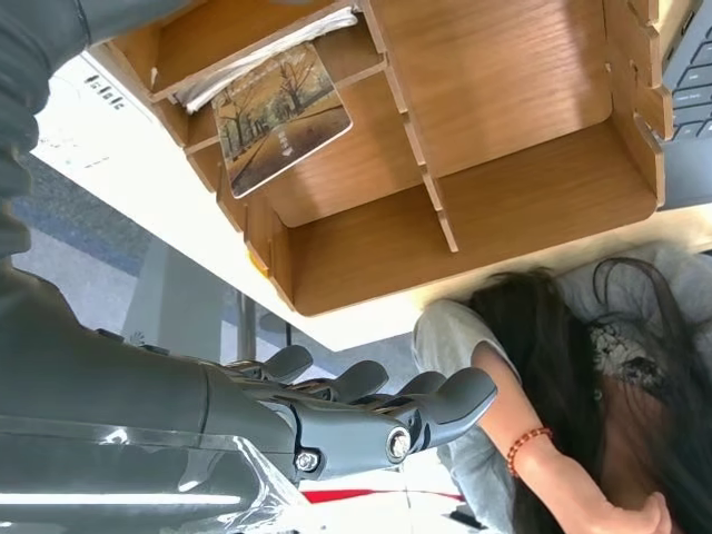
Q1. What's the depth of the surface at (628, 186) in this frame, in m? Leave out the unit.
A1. 0.224

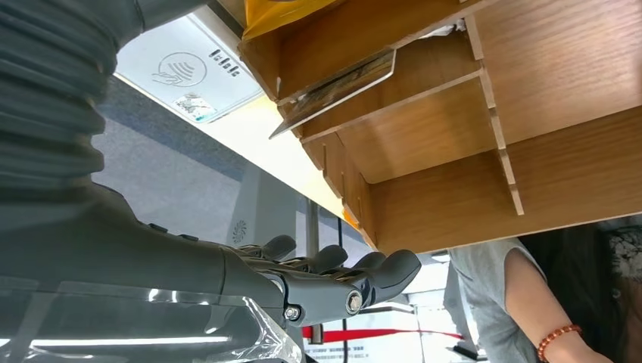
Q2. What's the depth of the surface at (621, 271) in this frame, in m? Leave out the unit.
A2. 0.399

